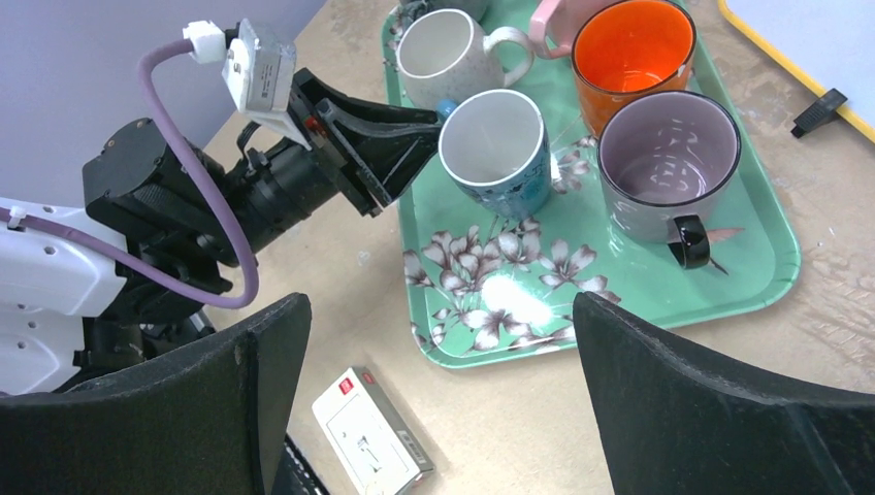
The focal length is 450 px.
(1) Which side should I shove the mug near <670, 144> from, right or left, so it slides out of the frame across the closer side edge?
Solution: left
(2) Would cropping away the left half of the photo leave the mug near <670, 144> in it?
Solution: yes
